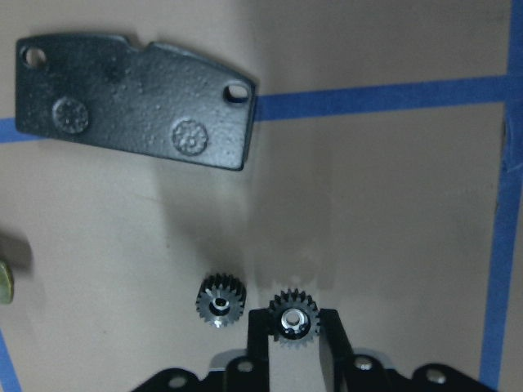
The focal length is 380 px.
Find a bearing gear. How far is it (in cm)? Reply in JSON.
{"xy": [221, 301], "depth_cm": 17.0}
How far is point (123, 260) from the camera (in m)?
0.172
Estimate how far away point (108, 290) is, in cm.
17.7
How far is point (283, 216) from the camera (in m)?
0.165
